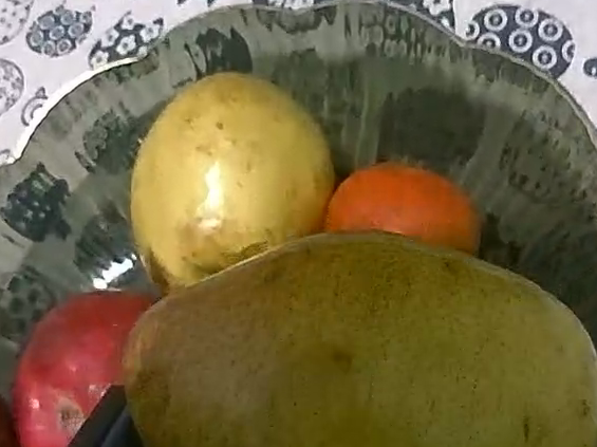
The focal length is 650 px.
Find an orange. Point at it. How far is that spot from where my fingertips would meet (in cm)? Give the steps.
Where the fingertips would meet: pixel (365, 410), depth ≈ 12.9 cm
Orange: pixel (396, 198), depth ≈ 18.4 cm
Forward = object depth - fingertip depth = 18.4 - 12.9 = 5.5 cm
Right of the fingertips ≈ 0.9 cm
Down from the fingertips ≈ -4.6 cm
Total distance = √(forward² + right² + down²) = √(5.5² + 0.9² + (-4.6)²) = 7.2 cm
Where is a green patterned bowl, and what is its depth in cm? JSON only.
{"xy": [385, 78], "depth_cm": 23.6}
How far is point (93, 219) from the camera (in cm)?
26.0
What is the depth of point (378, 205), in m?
0.184
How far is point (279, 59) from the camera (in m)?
0.250
